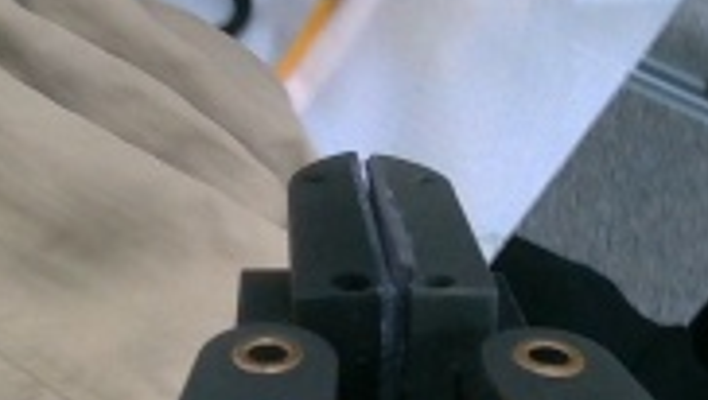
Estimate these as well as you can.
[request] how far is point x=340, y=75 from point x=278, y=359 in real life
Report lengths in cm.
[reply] approximately 18.2 cm
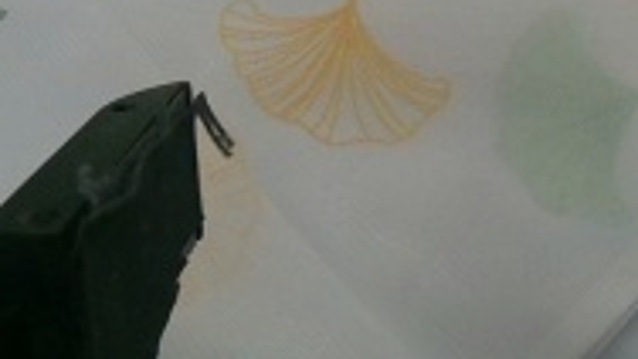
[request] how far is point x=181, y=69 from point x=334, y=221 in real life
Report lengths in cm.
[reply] approximately 5.5 cm
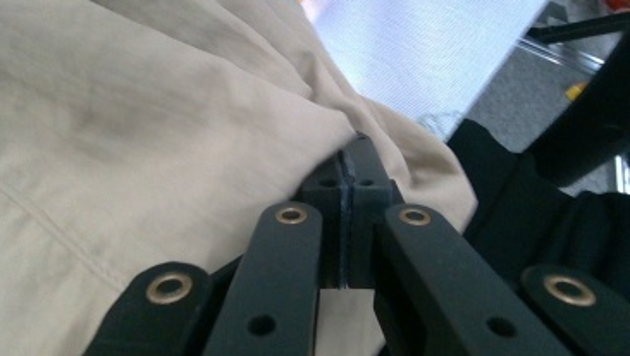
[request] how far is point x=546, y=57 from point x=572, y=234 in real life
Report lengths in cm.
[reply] approximately 102.6 cm
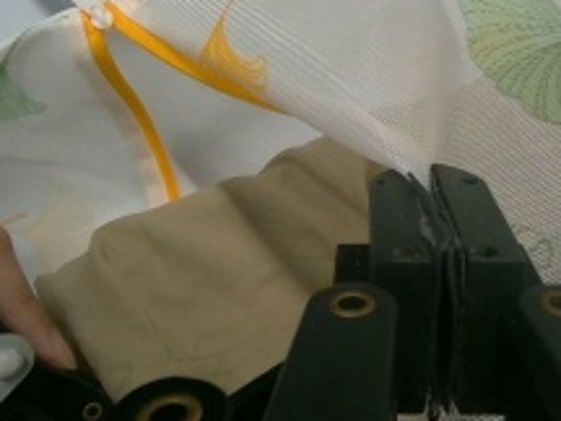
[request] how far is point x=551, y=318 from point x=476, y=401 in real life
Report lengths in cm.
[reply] approximately 2.0 cm
